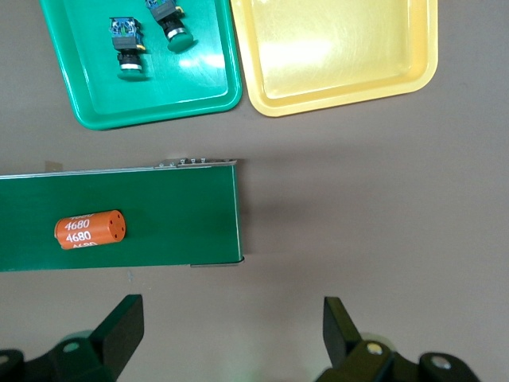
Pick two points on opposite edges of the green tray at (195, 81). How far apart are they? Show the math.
Actual size ≈ 24.9 cm
Edges: (61, 66), (234, 40)
Size in the image = √((234 - 61)² + (66 - 40)²) = 175 px
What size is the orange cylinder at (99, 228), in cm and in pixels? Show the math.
Actual size ≈ 9.6 cm
Edges: (54, 235), (125, 225)
Size in the image = √((125 - 54)² + (235 - 225)²) = 72 px
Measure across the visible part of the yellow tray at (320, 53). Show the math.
Actual size ≈ 26.8 cm
Edges: (242, 58), (437, 58)
Size in the image = 437 - 242 = 195 px
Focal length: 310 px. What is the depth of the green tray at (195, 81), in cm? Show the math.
Distance from the camera = focal length · actual size / size in the image = 310 · 24.9 / 175 = 44.1 cm
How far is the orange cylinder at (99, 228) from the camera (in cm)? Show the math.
Distance from the camera = focal length · actual size / size in the image = 310 · 9.6 / 72 = 41.3 cm
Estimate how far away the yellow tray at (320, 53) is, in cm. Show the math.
Distance from the camera = focal length · actual size / size in the image = 310 · 26.8 / 195 = 42.6 cm
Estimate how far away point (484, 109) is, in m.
0.461
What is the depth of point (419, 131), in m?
0.472
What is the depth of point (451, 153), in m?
0.481
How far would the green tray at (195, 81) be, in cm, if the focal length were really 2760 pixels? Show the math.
Distance from the camera = focal length · actual size / size in the image = 2760 · 24.9 / 175 = 392.7 cm
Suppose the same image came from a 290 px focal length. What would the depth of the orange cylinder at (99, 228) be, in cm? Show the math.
Distance from the camera = focal length · actual size / size in the image = 290 · 9.6 / 72 = 38.7 cm
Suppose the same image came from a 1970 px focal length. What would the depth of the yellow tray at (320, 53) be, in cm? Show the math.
Distance from the camera = focal length · actual size / size in the image = 1970 · 26.8 / 195 = 270.7 cm
